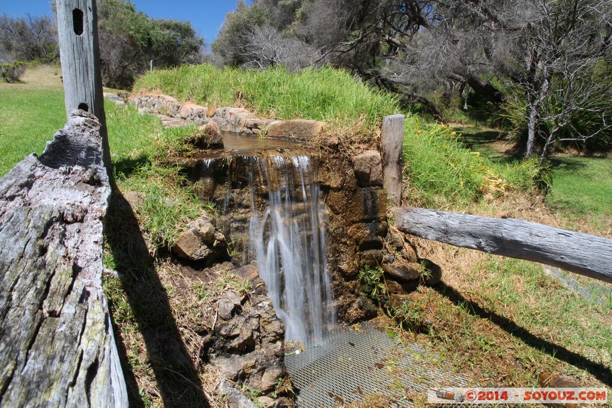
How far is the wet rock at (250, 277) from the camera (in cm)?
362.5
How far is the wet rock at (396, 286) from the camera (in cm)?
477.0
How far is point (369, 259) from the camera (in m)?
4.895
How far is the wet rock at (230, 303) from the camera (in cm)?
327.7
